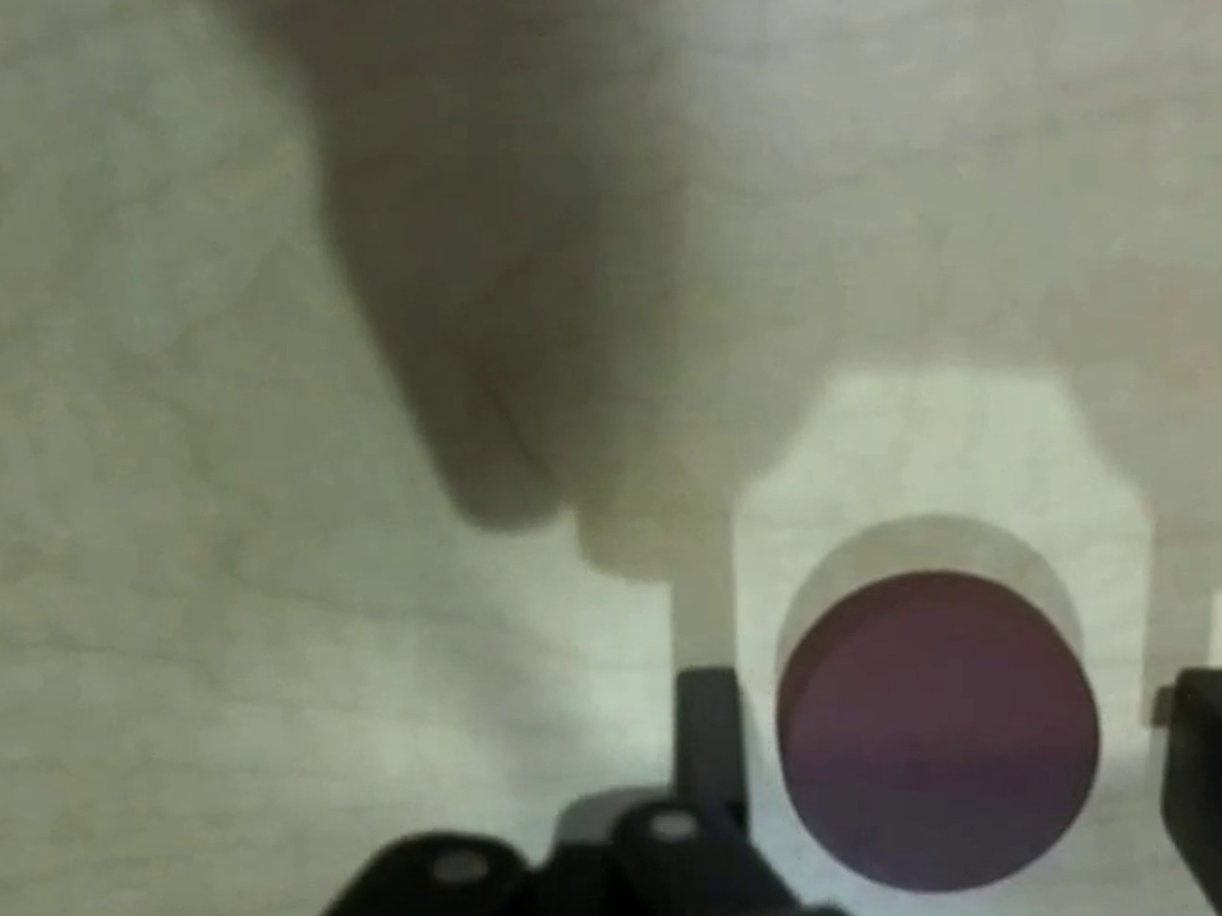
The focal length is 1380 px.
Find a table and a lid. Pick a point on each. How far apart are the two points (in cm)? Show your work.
Table: at (68, 787), depth ≈ 18.2 cm
Lid: at (935, 729), depth ≈ 16.3 cm
Difference across the image ≈ 11.2 cm
Depth difference = 18.2 − 16.3 = 1.9 cm
Total distance = √(difference across the image² + depth difference²) = √(11.2² + 1.9²) = 11.4 cm
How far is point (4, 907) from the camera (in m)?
0.187
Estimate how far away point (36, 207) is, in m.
0.162
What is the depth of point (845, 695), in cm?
16.2
